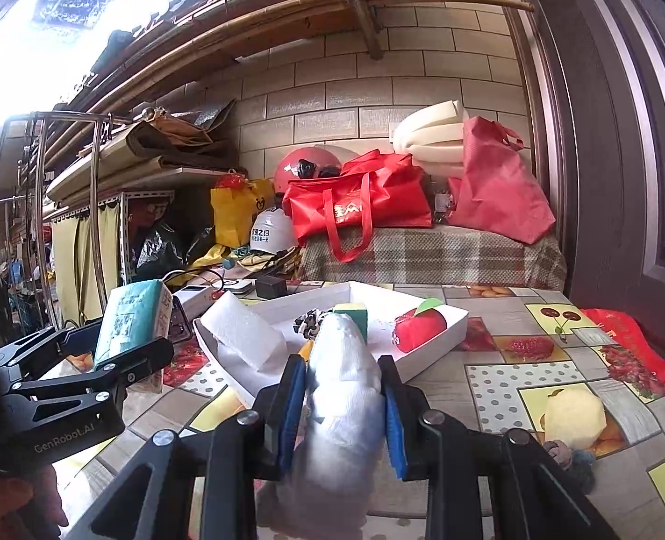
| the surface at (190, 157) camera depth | 893 mm. |
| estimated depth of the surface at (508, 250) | 619 mm. |
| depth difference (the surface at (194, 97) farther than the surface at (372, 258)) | 449 mm. |
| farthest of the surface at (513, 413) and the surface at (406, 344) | The surface at (406, 344). |
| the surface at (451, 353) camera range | 342 mm. |
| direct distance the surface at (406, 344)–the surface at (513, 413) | 151 mm. |
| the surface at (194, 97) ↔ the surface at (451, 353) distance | 1638 mm. |
